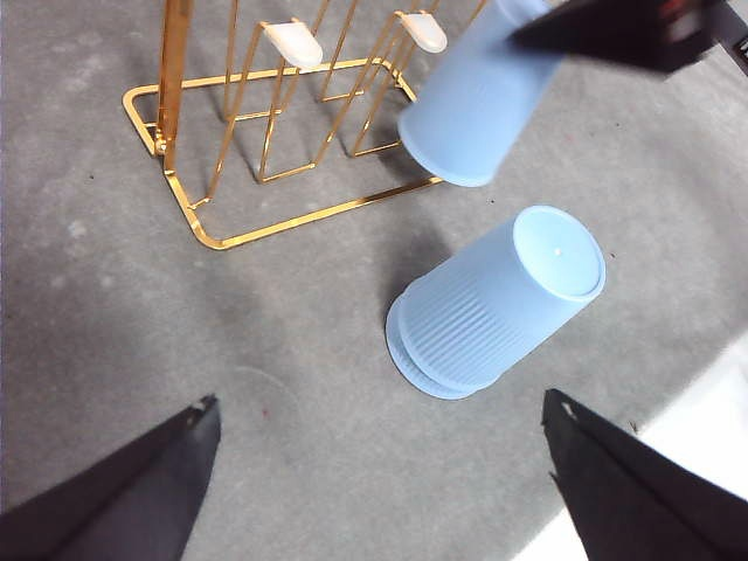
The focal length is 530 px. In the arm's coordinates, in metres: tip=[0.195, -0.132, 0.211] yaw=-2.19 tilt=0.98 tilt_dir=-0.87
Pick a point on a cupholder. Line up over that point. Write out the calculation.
Cupholder: at (188, 199)
Where the gripper would land: (255, 528)
Error right in the picture ~ -0.069 m
Error up in the picture ~ 0.185 m
Picture right, in the arm's axes = (cos(yaw), sin(yaw)) = (cos(-2.19), sin(-2.19)) = (-0.580, -0.814)
Picture up, in the arm's axes = (-sin(yaw), cos(yaw)) = (0.814, -0.580)
Move = error right * picture right + error up * picture up = -0.069 * (-0.580, -0.814) + 0.185 * (0.814, -0.580) = (0.191, -0.051) m
Target = tip + move = (0.195, -0.132) + (0.191, -0.051) = (0.386, -0.183) m
Distance to move = sqrt(0.191**2 + (-0.051)**2) = 0.198 m
Lined up already (within 0.02 m)? 0.198 >= 0.02, so no
